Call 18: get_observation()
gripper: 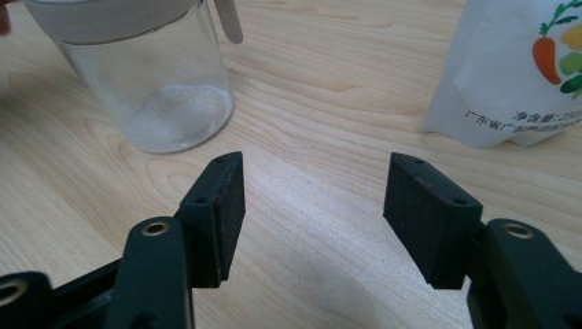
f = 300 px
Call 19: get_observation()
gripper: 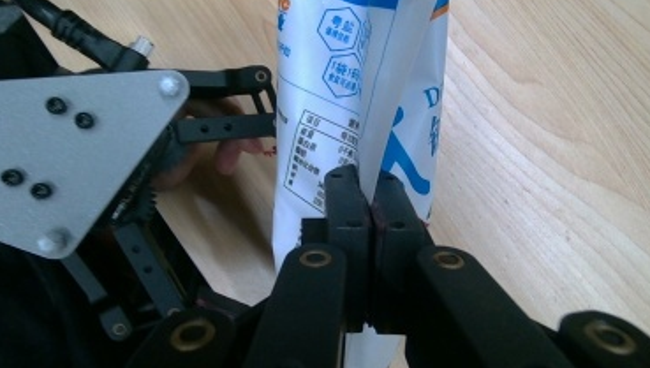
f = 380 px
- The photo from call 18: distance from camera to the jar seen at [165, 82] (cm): 15.1
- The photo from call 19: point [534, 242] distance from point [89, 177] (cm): 25.9
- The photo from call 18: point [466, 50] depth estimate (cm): 13.8
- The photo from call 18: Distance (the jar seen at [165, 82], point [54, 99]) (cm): 15.2
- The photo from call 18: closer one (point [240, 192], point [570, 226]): point [240, 192]
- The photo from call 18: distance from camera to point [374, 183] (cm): 16.0
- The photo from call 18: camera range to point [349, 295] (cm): 12.4
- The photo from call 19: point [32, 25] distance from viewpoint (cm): 29.1
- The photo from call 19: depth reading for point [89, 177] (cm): 12.6
